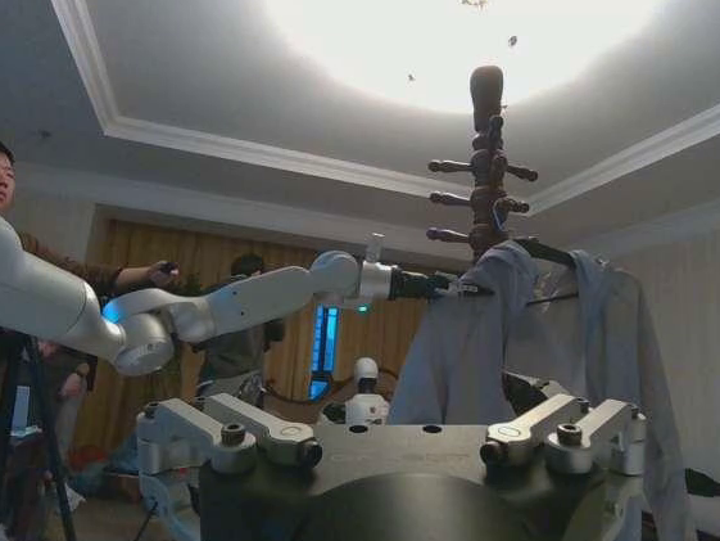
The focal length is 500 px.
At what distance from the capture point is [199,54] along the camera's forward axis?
8.754ft

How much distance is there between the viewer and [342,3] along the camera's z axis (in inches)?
87.05

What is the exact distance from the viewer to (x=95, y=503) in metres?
3.508

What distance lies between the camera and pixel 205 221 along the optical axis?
4.630 m

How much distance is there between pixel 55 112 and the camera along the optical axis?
324.3 cm

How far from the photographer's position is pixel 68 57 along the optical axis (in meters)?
2.641

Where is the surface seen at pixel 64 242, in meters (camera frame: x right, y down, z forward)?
(-2.481, -0.237, 4.189)

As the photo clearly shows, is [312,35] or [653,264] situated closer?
[312,35]

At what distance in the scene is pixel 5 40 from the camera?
2.553 metres

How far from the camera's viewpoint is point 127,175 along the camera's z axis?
4.265 metres

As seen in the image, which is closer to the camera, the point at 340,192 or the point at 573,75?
the point at 573,75

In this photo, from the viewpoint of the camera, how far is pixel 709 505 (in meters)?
3.107

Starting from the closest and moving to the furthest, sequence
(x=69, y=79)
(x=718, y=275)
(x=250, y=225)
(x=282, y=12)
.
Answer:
1. (x=282, y=12)
2. (x=69, y=79)
3. (x=718, y=275)
4. (x=250, y=225)

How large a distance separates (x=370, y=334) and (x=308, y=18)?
3664mm

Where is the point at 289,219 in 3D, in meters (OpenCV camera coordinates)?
(-0.671, -0.487, 4.787)

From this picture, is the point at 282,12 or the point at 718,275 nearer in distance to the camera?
the point at 282,12

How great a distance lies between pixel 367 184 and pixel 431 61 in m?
1.522

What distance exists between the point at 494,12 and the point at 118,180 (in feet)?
11.581

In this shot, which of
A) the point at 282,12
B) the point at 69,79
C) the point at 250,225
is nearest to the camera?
the point at 282,12

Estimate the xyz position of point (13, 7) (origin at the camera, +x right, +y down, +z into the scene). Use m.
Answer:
(-1.608, -1.223, 2.297)

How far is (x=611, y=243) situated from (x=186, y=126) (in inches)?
155.93

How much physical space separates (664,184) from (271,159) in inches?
113.13

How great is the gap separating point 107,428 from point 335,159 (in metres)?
3.097
